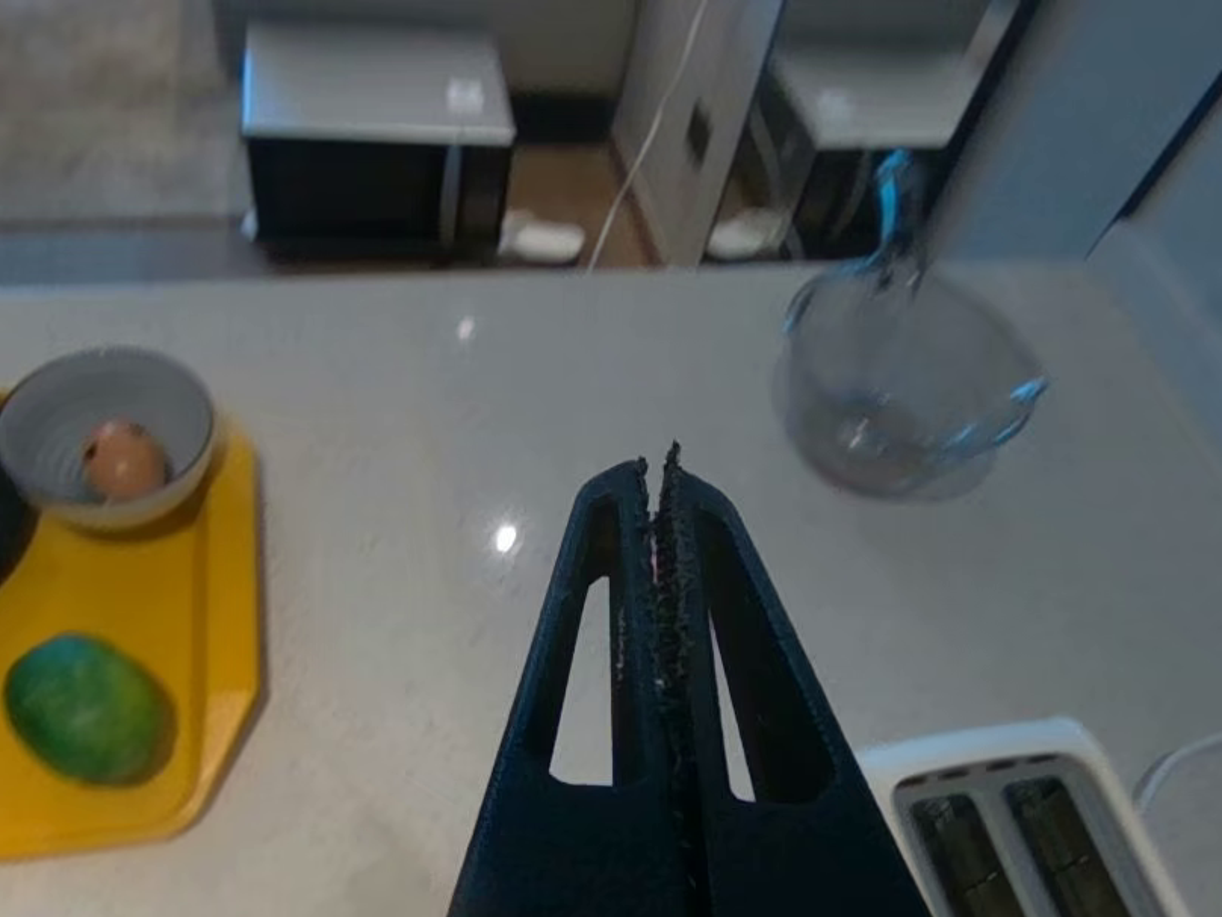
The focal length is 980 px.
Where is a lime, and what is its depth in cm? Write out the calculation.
Location: (89, 708)
Endpoints: (17, 662), (160, 760)
Size in pixels = √((160 - 17)² + (760 - 662)²) = 173 px
Real size ≈ 8.2 cm
Depth = focal length · real size / size in pixels = 980 · 8.2 / 173 = 46.5 cm
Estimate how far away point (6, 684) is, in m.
0.47
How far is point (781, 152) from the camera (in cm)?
203.6
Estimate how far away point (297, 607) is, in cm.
56.0
